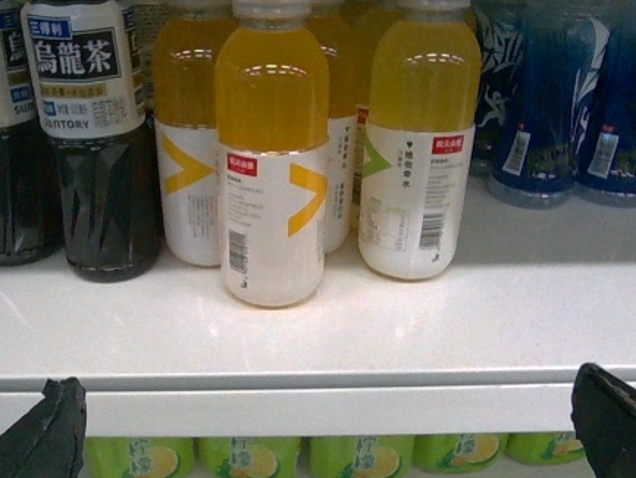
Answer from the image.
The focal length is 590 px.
The actual distance between the surface at x=381, y=414 and the surface at x=147, y=16 is close to 27.2 centimetres.
As far as I can tell, the surface at x=617, y=133 is 49.4 centimetres from the camera.
distance from the surface at x=494, y=91 to the surface at x=80, y=341 is roughly 39.8 centimetres
The surface at x=381, y=414 lies at roughly 31.9 centimetres from the camera.
Seen from the camera, the surface at x=494, y=91 lies further off than the surface at x=461, y=277 by about 12.9 centimetres.
From the viewpoint of this photo, the surface at x=147, y=16 is 35.8 centimetres away.
